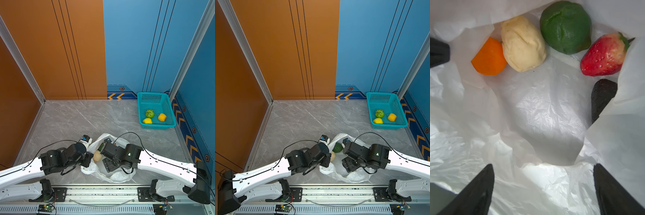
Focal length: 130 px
- fingertips to the dark avocado at pixel (601, 97): 13.6 cm
- approach-axis distance from the jaw tips to the orange fruit at pixel (489, 59): 14.7 cm
- the orange fruit at pixel (489, 59) L-R distance from jaws: left 8.4 cm
